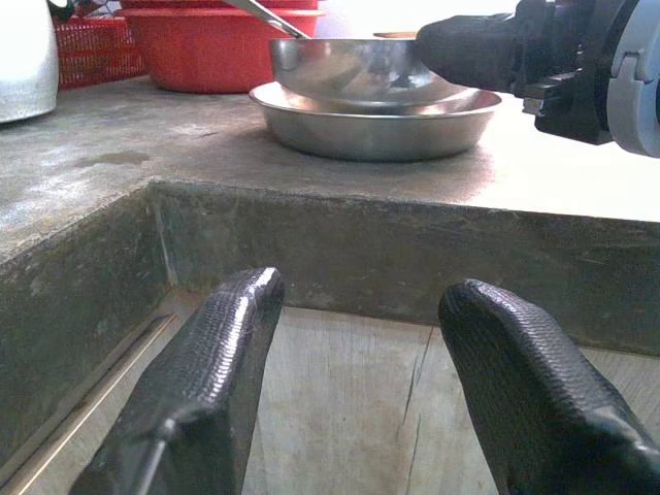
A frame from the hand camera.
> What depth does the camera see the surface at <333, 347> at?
About 289 mm.
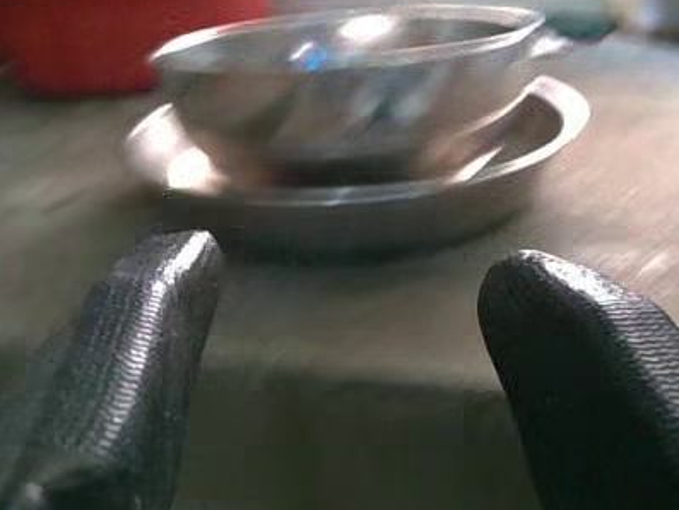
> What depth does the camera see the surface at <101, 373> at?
About 64 mm.
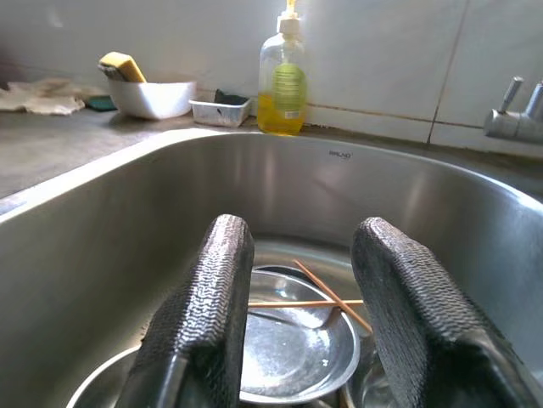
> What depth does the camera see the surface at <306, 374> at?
About 331 mm.
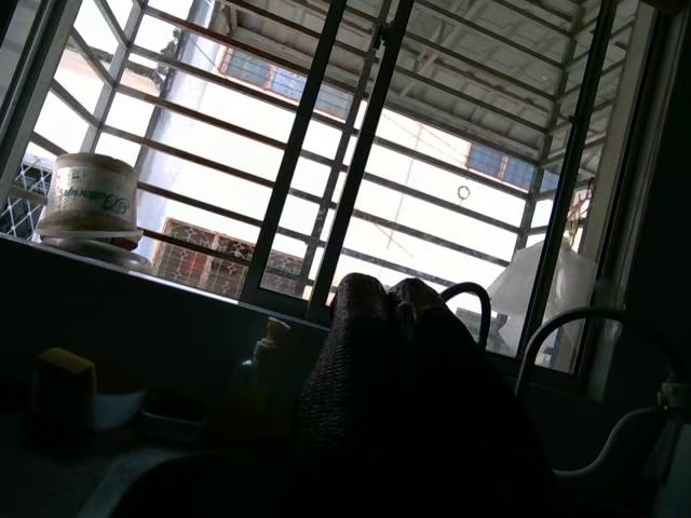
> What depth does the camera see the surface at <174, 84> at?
About 1051 mm.
